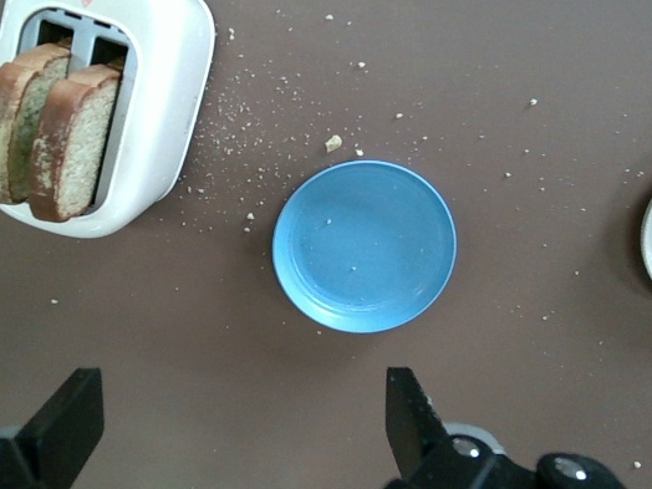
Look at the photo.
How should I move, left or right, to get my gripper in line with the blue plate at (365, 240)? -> Right
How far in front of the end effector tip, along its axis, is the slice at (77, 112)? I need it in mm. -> 140 millimeters
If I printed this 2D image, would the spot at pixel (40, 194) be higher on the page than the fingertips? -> Yes
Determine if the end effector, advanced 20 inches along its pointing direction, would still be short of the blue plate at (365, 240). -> No
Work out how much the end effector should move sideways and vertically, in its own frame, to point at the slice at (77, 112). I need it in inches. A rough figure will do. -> Left by 4 inches and up by 4 inches
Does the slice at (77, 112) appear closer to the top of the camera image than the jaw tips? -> Yes
